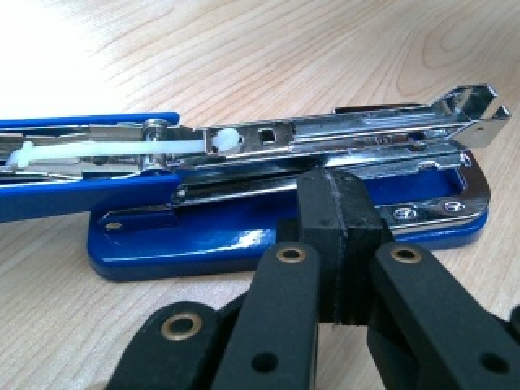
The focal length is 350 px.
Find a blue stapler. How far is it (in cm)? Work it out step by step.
Location: (184, 190)
Edges: (224, 125), (235, 269)
Size in pixels = sqrt((235 - 224)^2 + (269 - 125)^2) = 144 px
True size: about 4.3 cm
Distance from the camera = focal length * true size / size in pixels = 350 * 4.3 / 144 = 10.5 cm
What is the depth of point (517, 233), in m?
0.13
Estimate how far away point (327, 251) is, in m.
0.07
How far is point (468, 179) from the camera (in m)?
0.12
